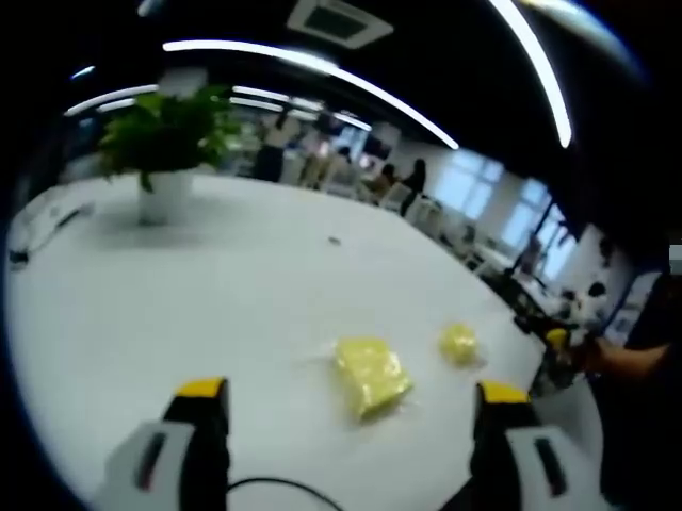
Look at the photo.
**Question:** Which is closest to the camera between the spot at pixel [435, 275] and the spot at pixel [476, 216]?
**Answer:** spot at pixel [435, 275]

**Question:** Estimate depth: the spot at pixel [467, 161]. Answer in m. Number only.
**Answer:** 4.12

**Question:** If you measured from the camera, would the spot at pixel [540, 251] or the spot at pixel [371, 164] be closer?
**Answer:** spot at pixel [540, 251]

**Question:** Less than 5.3 meters between the lens and the spot at pixel [344, 160]?
**Answer:** Yes.

**Question:** Depth estimate for the spot at pixel [443, 204], please. Answer in m. Number only.
**Answer:** 4.62

**Question:** How far apart are the spot at pixel [467, 161] and the spot at pixel [435, 275] in real space, point to point? Answer in m. Number only.
**Answer:** 4.94

**Question:** What distance separates the spot at pixel [371, 164] from the spot at pixel [476, 216]? Answer in m. Number only.
**Answer:** 2.50

**Question:** Report the point-to-point distance between the spot at pixel [344, 160] and the spot at pixel [443, 204]. Answer in m. Number only.
**Answer:** 3.05

